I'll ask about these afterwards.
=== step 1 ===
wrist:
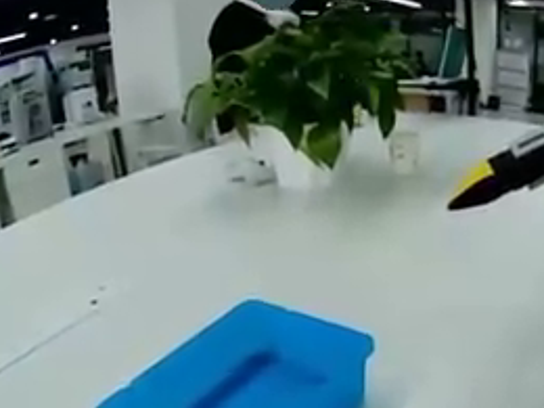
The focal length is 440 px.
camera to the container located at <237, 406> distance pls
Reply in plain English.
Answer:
Maybe 0.31 m.
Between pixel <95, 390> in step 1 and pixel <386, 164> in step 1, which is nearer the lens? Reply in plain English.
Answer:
Should be pixel <95, 390> in step 1.
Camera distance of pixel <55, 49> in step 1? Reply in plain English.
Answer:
I'd say 4.61 m.
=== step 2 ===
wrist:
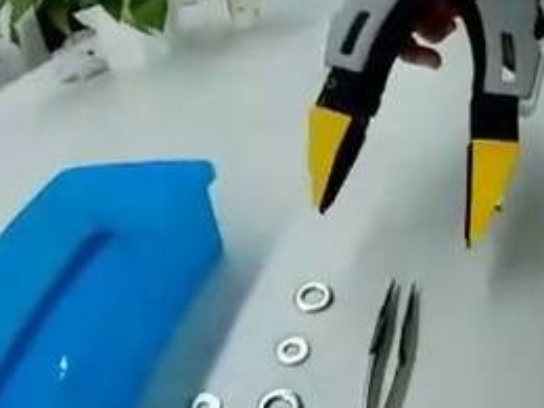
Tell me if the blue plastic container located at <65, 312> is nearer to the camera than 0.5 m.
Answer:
Yes
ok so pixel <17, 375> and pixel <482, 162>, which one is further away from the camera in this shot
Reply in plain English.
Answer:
Probably pixel <17, 375>.
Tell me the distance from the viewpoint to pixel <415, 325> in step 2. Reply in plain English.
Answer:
Estimated at 0.18 m.
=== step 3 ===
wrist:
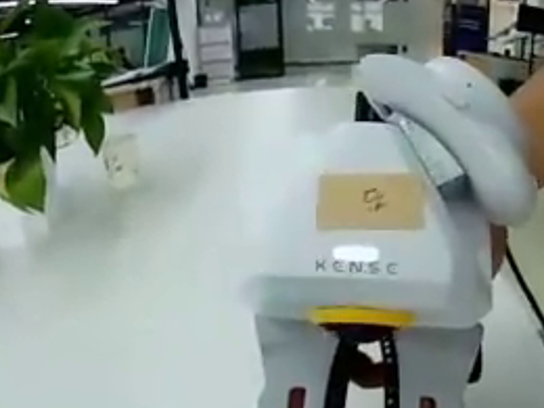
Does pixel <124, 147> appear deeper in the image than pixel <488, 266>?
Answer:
Yes
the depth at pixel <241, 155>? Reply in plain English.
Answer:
Roughly 0.81 m.
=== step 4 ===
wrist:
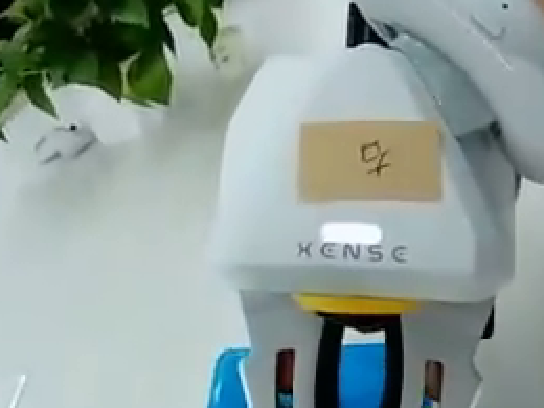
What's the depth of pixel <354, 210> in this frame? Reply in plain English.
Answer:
0.08 m, roughly.
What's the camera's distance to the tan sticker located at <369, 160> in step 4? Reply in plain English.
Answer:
About 0.08 m from the camera.
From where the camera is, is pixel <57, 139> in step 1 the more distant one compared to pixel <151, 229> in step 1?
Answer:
Yes
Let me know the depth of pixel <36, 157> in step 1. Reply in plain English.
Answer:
Roughly 2.40 m from the viewpoint.
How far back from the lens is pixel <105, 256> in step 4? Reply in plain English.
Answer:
Looks like 0.44 m.
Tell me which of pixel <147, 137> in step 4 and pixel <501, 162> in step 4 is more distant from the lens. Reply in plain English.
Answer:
Pixel <147, 137> in step 4 is further.
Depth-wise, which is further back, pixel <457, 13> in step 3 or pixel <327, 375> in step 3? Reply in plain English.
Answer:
I think pixel <457, 13> in step 3.
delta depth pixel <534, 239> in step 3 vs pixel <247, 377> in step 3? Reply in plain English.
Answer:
Pixel <534, 239> in step 3 is 1.65 m farther back.
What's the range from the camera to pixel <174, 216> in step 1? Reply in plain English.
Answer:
0.77 m, roughly.
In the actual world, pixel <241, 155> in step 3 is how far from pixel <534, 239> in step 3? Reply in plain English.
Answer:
Straight line: 1.79 m.
